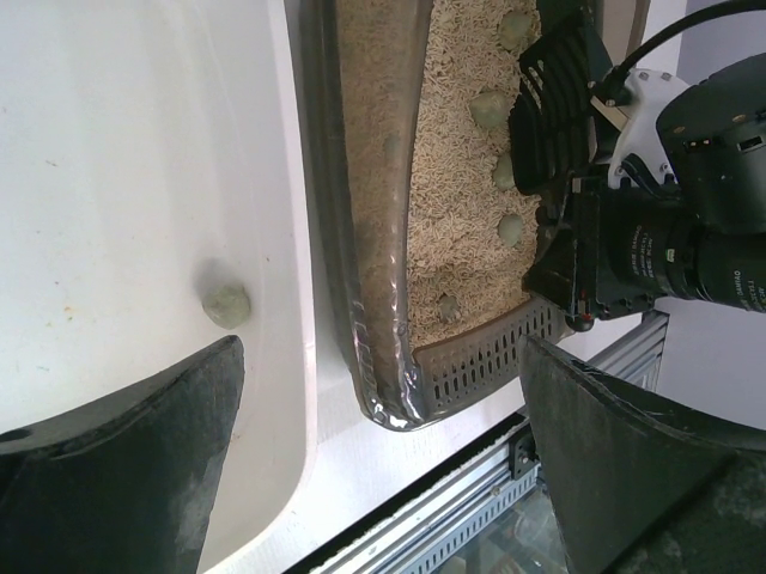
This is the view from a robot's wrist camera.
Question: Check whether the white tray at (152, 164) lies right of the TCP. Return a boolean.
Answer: false

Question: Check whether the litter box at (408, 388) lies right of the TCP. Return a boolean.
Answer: true

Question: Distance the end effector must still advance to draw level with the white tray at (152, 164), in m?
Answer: Something like 0.137 m.

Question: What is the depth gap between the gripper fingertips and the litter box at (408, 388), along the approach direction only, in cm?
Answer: The litter box at (408, 388): 6.8 cm.

